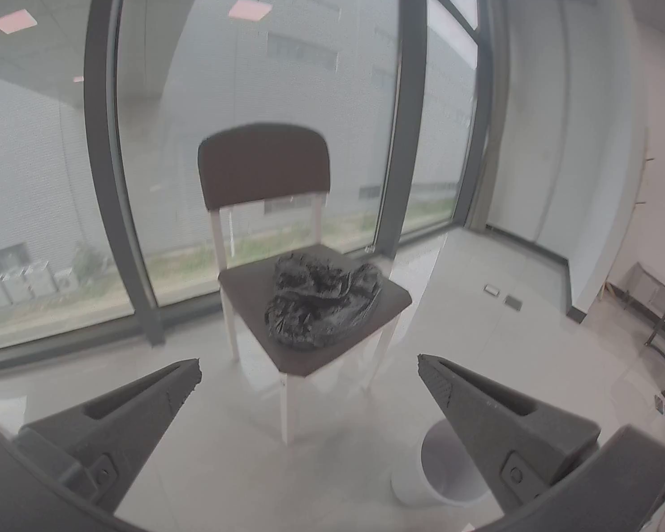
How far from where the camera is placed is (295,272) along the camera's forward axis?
501 millimetres

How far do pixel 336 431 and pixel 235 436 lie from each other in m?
0.31

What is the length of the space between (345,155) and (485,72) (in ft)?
7.07

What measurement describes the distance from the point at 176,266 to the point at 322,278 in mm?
718

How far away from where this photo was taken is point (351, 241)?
1.53m

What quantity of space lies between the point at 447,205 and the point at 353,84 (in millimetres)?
1777

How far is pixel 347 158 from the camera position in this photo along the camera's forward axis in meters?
1.19

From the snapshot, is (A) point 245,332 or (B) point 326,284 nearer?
(B) point 326,284

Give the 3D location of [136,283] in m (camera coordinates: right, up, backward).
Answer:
(-0.637, -0.069, -0.600)

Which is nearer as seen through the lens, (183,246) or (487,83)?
(183,246)

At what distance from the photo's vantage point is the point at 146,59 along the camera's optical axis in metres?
0.42

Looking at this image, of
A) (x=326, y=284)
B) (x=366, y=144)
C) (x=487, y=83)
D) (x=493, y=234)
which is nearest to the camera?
(x=326, y=284)

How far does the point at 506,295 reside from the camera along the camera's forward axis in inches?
55.97

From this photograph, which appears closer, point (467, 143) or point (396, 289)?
point (396, 289)

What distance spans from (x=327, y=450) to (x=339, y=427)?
85 millimetres

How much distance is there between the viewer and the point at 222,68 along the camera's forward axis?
0.60 metres

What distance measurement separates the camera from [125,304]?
0.75 m

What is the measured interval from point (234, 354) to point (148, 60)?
1.07m

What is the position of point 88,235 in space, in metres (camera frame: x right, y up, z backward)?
(-0.861, 0.091, -0.550)

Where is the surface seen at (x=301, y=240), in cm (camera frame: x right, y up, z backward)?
(-16.8, 13.5, -124.6)

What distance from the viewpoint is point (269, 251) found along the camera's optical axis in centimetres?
113.4

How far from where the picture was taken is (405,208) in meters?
1.49

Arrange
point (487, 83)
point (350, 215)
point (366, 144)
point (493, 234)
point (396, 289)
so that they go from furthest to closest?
1. point (493, 234)
2. point (487, 83)
3. point (350, 215)
4. point (366, 144)
5. point (396, 289)
